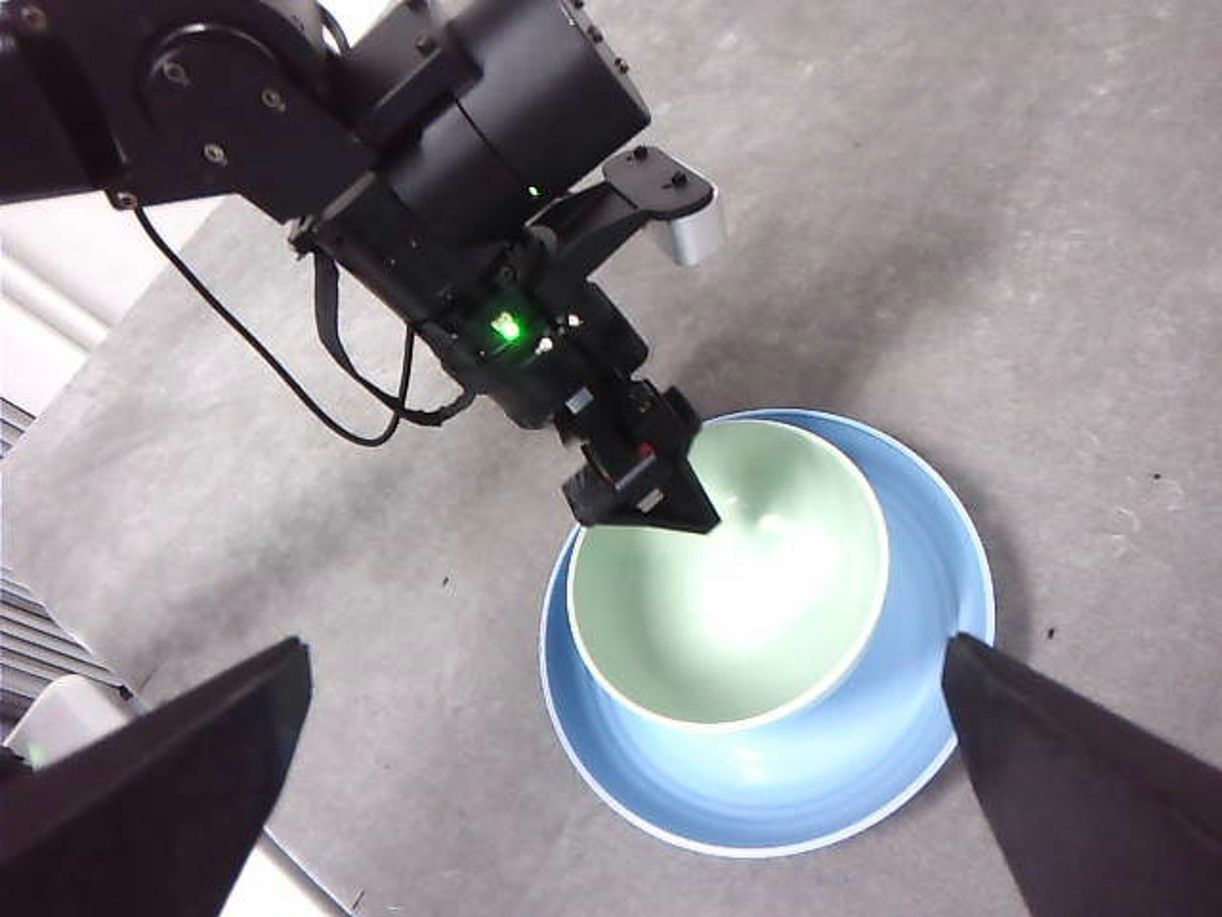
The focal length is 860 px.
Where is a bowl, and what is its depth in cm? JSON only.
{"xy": [736, 595], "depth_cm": 39.6}
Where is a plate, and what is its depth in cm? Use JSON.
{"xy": [917, 726], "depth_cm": 33.5}
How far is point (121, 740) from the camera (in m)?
0.091
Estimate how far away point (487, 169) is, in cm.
24.5
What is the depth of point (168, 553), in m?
0.577
